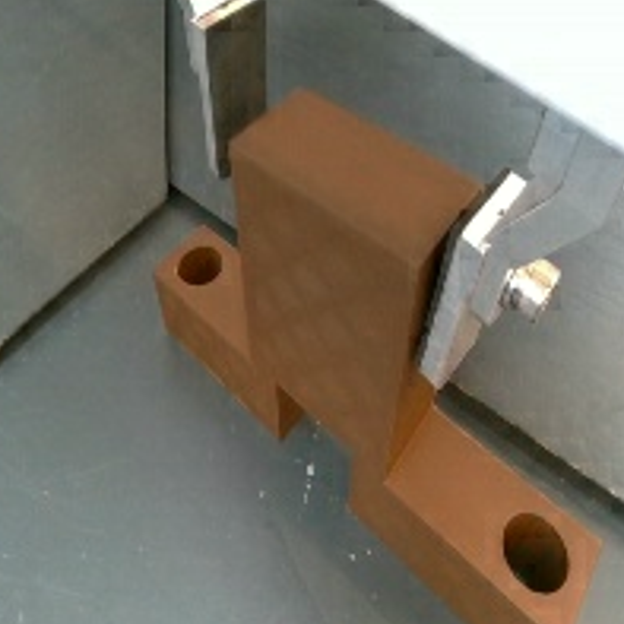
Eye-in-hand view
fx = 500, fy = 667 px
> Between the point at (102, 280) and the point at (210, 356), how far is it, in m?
0.078
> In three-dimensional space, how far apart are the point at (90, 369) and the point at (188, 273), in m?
0.055
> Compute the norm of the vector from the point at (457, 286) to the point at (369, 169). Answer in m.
0.032
